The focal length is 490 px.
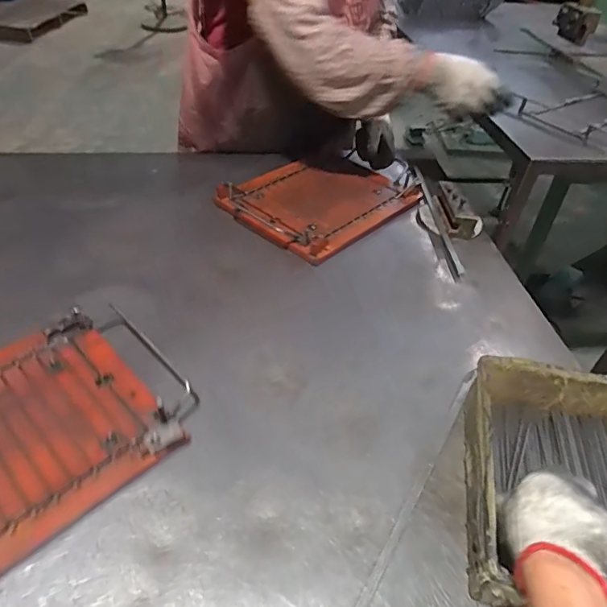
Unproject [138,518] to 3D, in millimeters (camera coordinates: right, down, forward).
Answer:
(-156, 205, 468)

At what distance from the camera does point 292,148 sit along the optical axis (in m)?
1.068

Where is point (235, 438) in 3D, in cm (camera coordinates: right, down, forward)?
(-7.4, 14.8, 53.9)

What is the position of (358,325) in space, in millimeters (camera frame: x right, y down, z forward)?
(75, 30, 671)

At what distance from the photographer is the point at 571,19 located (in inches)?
47.93

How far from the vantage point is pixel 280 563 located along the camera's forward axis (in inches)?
17.80

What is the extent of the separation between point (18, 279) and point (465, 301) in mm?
650

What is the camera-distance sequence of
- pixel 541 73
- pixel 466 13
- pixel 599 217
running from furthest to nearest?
pixel 599 217 → pixel 466 13 → pixel 541 73

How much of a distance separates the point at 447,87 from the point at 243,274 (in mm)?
458

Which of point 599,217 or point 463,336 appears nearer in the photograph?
point 463,336

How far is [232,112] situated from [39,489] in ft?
2.482

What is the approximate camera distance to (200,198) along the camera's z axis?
0.873 m

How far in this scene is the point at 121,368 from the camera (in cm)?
57.9

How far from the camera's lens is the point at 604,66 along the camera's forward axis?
1223mm

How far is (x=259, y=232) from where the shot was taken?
2.631ft

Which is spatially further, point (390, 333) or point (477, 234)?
point (477, 234)

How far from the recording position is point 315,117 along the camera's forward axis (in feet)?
3.296

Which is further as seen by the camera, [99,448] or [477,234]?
[477,234]

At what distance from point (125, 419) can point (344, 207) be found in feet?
1.685

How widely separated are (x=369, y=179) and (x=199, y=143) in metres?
0.371

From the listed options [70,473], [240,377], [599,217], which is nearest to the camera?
[70,473]

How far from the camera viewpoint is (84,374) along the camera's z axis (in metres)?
0.571

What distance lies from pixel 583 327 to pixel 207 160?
144.1 cm
